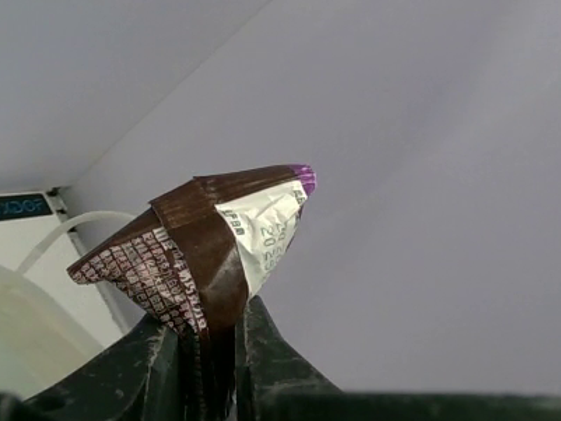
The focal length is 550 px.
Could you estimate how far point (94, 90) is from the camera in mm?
587

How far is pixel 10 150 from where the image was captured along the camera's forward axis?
589mm

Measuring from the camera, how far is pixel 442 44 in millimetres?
570

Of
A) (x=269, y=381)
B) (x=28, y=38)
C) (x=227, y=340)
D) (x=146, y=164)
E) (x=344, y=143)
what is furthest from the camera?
(x=146, y=164)

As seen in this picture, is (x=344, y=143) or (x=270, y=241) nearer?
(x=270, y=241)

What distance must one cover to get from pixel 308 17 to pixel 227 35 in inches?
3.83

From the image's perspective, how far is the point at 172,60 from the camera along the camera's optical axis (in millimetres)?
626

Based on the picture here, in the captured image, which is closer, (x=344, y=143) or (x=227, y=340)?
(x=227, y=340)

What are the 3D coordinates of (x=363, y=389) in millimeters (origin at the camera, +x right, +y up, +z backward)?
(95, -207, -631)

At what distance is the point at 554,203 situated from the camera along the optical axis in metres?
0.543

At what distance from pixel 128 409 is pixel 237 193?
65 mm

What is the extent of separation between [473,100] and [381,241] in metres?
0.170

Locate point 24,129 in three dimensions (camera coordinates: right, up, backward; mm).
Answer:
(-273, 87, -570)

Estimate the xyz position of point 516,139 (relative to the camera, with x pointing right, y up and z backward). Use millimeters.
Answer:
(226, 68, -551)

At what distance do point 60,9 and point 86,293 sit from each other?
354 millimetres

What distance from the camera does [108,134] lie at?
2.264ft

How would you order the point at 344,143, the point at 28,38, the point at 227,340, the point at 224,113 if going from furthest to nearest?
the point at 224,113, the point at 344,143, the point at 28,38, the point at 227,340

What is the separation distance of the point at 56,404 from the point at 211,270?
0.166ft

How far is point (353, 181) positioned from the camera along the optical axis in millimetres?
616

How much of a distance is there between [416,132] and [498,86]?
8.7 cm

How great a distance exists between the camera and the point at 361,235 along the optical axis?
0.618m

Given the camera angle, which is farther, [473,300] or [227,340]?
[473,300]

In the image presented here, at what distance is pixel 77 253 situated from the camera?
70.0 cm
